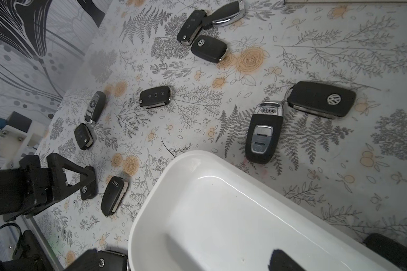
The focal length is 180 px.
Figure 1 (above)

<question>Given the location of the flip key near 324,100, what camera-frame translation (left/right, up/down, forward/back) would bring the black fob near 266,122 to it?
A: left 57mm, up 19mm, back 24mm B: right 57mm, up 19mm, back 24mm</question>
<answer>B</answer>
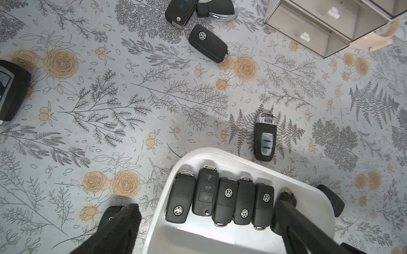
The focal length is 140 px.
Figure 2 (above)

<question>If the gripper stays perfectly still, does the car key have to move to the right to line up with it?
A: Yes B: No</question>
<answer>B</answer>
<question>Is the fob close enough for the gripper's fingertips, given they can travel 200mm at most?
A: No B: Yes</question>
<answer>B</answer>
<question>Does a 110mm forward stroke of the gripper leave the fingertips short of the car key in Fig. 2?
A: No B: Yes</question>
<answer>A</answer>
